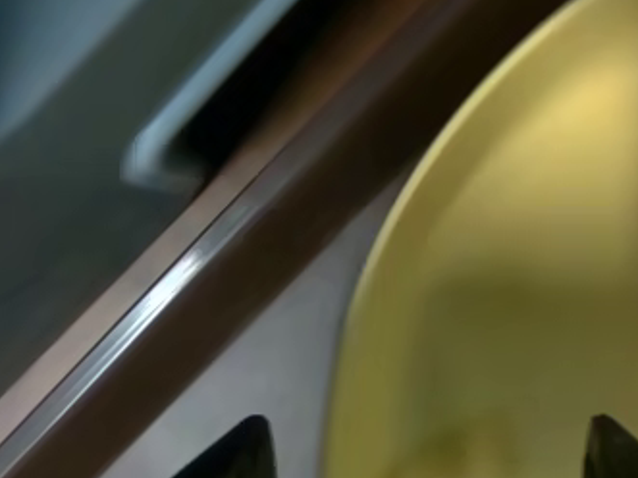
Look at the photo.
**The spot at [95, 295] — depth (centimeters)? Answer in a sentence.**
The spot at [95, 295] lies at roughly 12.3 cm from the camera.

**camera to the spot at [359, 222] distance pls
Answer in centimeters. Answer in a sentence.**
From where the picture was taken, the spot at [359, 222] is about 11.5 cm away.

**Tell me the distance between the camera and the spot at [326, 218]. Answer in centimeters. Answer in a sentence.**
The camera sees the spot at [326, 218] at a depth of 11.5 cm.

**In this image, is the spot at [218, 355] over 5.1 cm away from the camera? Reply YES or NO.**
YES.

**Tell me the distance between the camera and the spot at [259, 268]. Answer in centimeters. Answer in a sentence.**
The spot at [259, 268] has a depth from the camera of 11.7 cm.

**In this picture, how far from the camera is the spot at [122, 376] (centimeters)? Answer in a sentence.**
Relative to the camera, the spot at [122, 376] sits at a depth of 12.3 cm.

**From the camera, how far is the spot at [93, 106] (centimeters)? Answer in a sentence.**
In this image, the depth of the spot at [93, 106] is roughly 12.1 cm.

